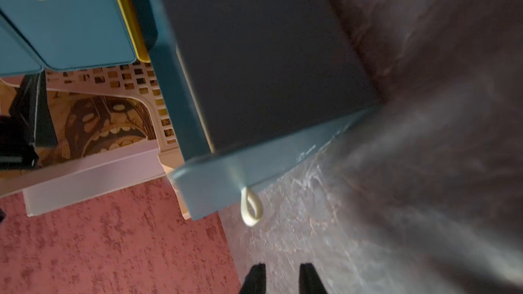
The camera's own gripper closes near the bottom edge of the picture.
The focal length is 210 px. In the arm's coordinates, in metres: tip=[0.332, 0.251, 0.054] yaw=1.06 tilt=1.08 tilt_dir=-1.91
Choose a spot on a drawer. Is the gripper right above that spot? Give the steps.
Drawer: at (73, 28)
Spot straight below the gripper: (348, 237)
Error right in the image ≈ -0.210 m
Error up in the image ≈ 0.078 m
Image right, in the arm's axes = (cos(yaw), sin(yaw)) = (cos(1.06), sin(1.06)) = (0.489, 0.872)
Image up, in the arm's axes = (-sin(yaw), cos(yaw)) = (-0.872, 0.489)
Move = error right * image right + error up * image up = -0.210 * (0.489, 0.872) + 0.078 * (-0.872, 0.489) = (-0.171, -0.145) m
Target = tip + move = (0.332, 0.251) + (-0.171, -0.145) = (0.161, 0.106) m
Distance to move = sqrt((-0.171)^2 + (-0.145)^2) = 0.224 m
Lined up (within 0.02 m)? 0.224 >= 0.02, so no
